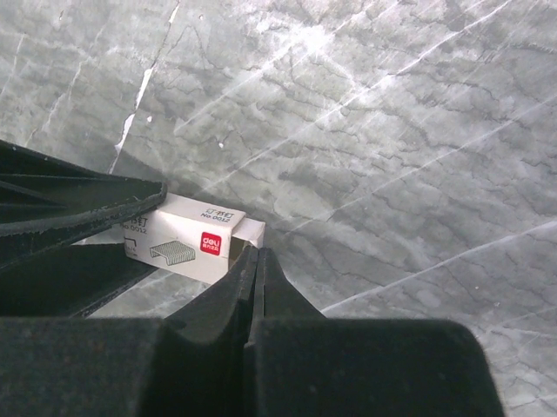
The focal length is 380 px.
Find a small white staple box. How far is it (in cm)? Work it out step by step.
Location: (189, 238)
Edges: (182, 273), (200, 202)
Span in the image = √((200 − 182)² + (273 − 202)²) = 73 px
Actual span ≈ 3.1 cm
Distance = focal length × actual span ÷ span in the image = 380 × 3.1 ÷ 73 = 16.1 cm
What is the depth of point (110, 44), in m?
0.163
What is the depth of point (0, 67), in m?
0.188
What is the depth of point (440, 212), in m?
0.144
